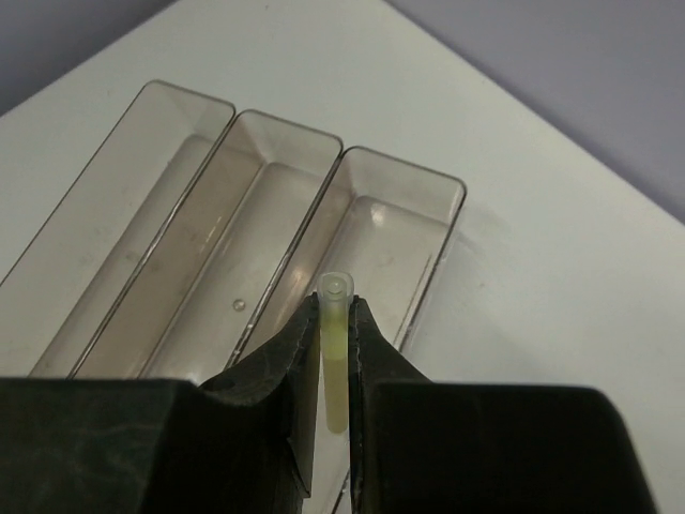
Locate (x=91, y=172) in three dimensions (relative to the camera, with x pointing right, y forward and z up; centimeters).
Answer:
(-17.3, 27.8, 5.5)

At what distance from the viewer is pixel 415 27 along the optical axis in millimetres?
360

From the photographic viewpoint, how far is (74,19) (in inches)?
16.06

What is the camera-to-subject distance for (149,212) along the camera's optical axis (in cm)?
32.5

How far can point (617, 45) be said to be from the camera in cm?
23.6

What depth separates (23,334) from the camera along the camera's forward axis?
27.7 centimetres

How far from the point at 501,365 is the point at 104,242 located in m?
0.290

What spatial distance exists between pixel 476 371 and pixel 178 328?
0.200m

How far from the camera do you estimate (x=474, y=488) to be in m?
0.029

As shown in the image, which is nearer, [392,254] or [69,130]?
[392,254]

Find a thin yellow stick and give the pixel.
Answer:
(337, 343)

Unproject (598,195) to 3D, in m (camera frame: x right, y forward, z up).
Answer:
(0.171, 0.287, 0.041)

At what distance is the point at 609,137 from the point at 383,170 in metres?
0.156

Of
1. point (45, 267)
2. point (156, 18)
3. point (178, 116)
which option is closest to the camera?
point (45, 267)

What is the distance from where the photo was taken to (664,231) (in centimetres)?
27.3

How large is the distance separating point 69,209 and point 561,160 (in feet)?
1.112

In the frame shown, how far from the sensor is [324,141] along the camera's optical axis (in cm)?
27.8

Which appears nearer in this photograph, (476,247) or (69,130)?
(476,247)
